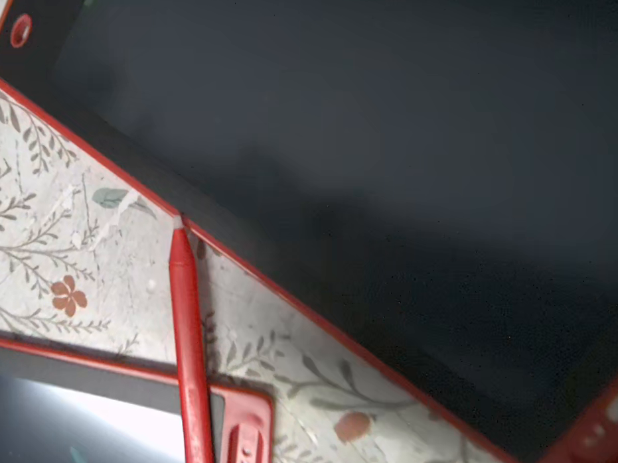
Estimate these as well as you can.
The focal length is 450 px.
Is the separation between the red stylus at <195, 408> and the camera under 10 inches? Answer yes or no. yes
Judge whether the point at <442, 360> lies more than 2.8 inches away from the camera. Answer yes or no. yes
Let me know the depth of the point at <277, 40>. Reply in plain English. The distance between the lens and the point at <277, 40> is 5.4 inches.
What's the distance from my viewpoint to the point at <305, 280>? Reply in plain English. The z-distance from the camera to the point at <305, 280> is 5.4 inches.
